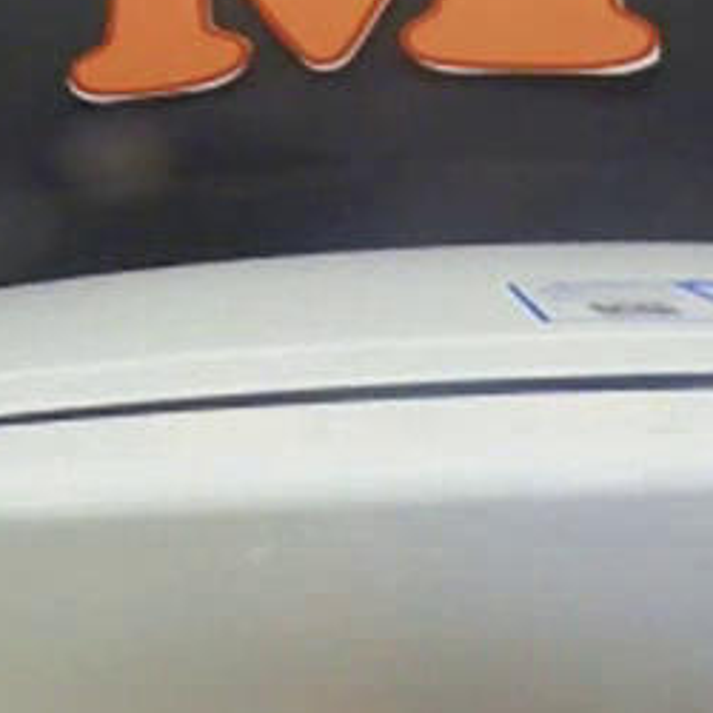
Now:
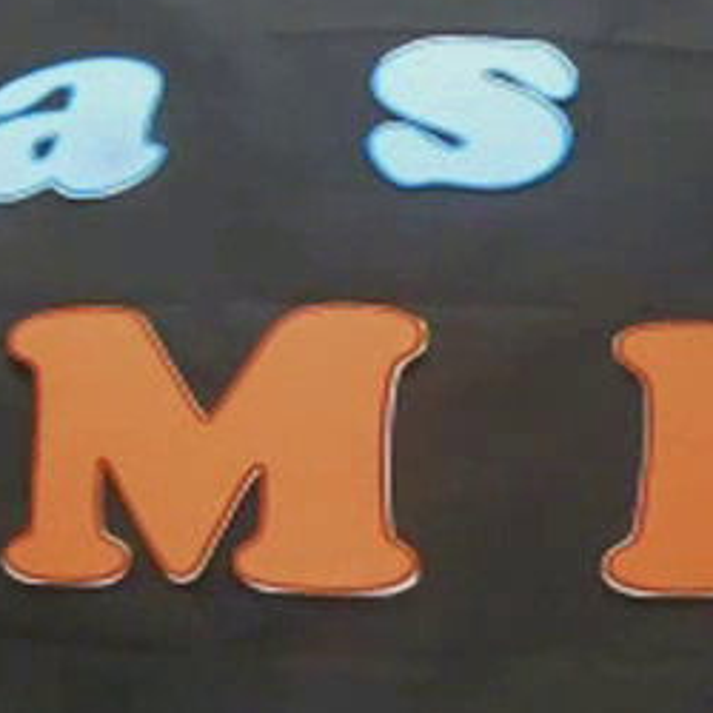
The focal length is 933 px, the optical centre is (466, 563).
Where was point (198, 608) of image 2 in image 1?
[347, 115]
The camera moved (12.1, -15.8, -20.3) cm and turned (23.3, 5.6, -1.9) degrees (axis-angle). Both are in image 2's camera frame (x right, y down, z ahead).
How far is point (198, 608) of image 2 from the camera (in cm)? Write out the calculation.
Match in image 1: (347, 115)
Lens distortion: too large to triangulate
Depth by eye ~ 83.2 cm
